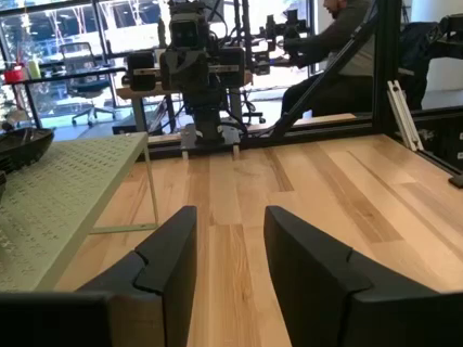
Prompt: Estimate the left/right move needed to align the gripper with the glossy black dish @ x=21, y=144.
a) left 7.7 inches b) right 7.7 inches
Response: a)

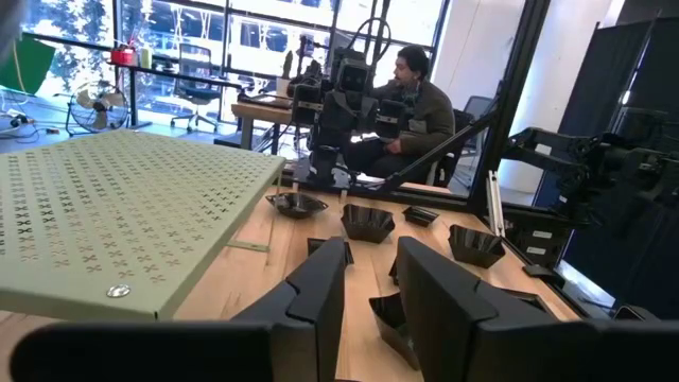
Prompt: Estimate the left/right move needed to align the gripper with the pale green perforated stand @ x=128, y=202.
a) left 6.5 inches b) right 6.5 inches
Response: a)

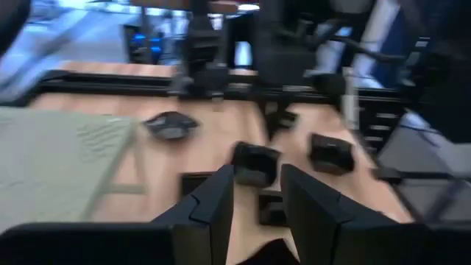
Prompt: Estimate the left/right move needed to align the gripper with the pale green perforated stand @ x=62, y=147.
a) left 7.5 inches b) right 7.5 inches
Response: a)

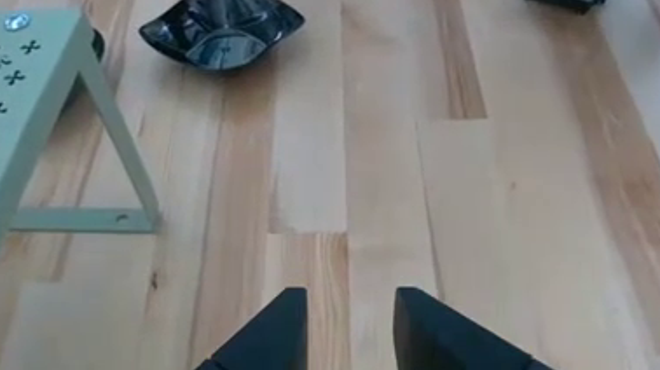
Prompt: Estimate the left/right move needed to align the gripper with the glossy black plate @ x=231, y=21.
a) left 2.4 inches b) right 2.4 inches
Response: a)

